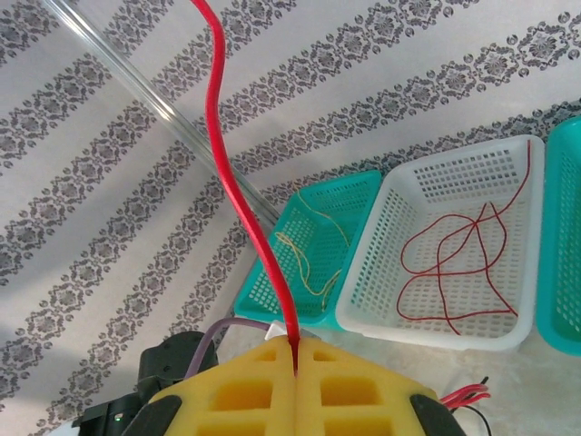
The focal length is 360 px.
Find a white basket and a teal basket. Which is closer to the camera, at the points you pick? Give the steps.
White basket: pixel (432, 186), depth ~ 67.6 cm
Teal basket: pixel (559, 263), depth ~ 40.2 cm
Depths: 40.2 < 67.6
Closer to the camera: teal basket
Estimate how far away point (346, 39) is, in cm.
59.8
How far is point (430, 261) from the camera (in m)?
0.623
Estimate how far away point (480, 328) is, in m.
0.497
